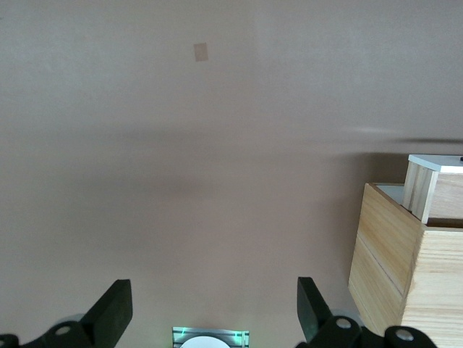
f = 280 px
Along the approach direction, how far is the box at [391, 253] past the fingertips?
11.0 inches
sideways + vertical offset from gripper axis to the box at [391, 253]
10.4 inches right / 3.4 inches down
